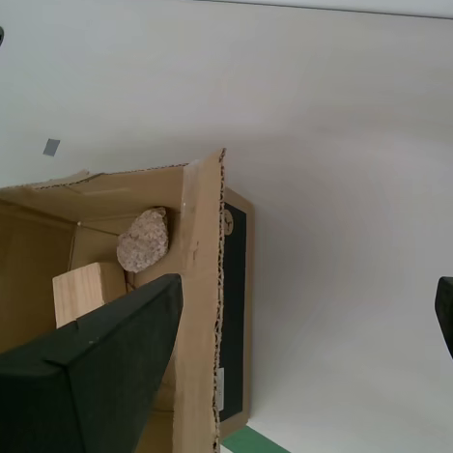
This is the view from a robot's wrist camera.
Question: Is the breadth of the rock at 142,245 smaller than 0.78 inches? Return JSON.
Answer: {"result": false}

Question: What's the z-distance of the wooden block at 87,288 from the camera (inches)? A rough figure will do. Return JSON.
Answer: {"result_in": 14}

